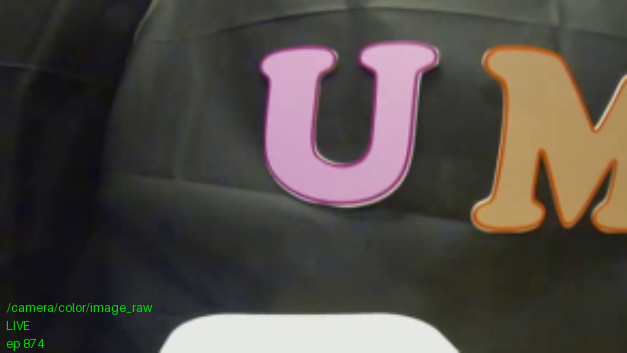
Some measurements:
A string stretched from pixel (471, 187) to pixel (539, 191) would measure 103 mm.
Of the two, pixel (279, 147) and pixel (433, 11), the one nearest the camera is pixel (433, 11).
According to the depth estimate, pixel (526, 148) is 423 mm from the camera.
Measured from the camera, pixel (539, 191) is 423 mm away.
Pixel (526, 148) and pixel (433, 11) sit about 289 mm from each other.
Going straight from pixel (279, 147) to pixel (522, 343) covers 568 mm.
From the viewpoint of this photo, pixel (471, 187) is 472 mm away.
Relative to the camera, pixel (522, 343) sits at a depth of 440 mm.
